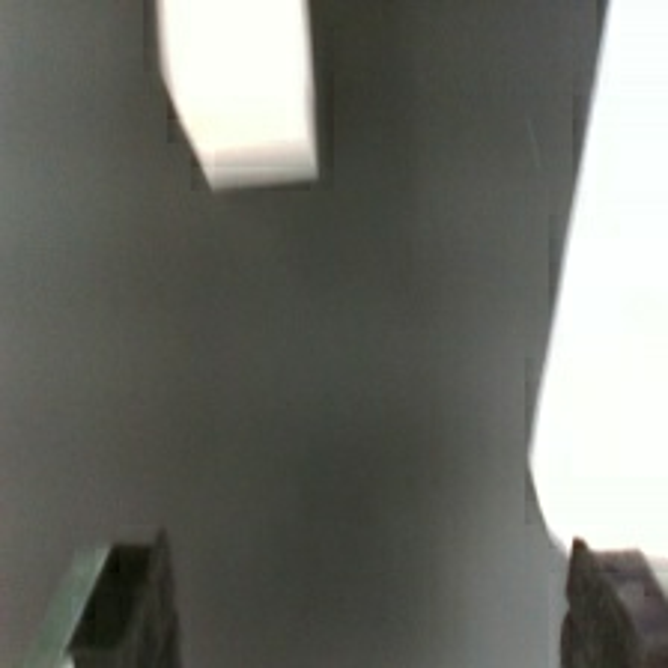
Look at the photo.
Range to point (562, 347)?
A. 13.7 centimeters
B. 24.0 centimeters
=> A.
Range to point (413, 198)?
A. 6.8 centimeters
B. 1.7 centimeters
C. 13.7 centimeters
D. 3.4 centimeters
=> C.
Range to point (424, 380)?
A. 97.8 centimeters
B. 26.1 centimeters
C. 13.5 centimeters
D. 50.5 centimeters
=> C.
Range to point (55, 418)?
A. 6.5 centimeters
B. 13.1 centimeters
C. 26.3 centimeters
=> B.
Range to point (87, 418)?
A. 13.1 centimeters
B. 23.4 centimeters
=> A.
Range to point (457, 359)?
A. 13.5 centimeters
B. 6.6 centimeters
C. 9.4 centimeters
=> A.
